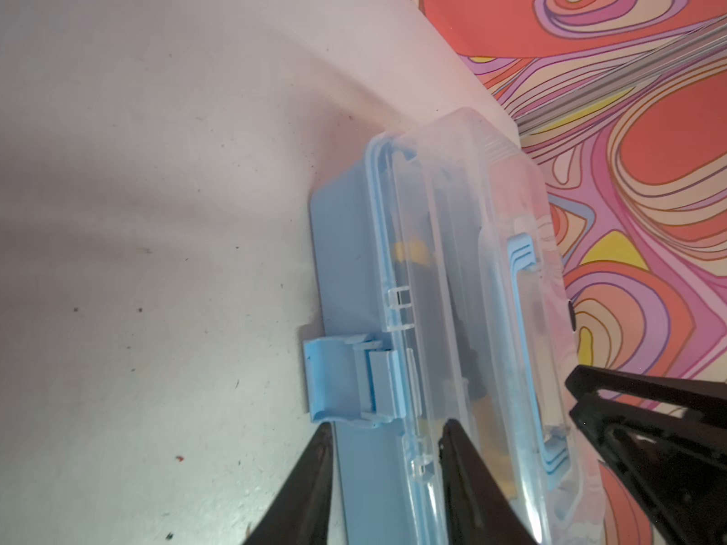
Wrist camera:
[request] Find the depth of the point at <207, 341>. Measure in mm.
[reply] 167 millimeters
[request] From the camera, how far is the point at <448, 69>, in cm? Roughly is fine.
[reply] 45 centimeters
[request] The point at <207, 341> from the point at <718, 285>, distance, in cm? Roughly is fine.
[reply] 79 centimeters
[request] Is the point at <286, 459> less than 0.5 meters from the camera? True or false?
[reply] true
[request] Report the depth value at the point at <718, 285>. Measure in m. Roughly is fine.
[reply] 0.50 meters
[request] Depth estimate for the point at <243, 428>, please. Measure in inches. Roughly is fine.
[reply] 7 inches
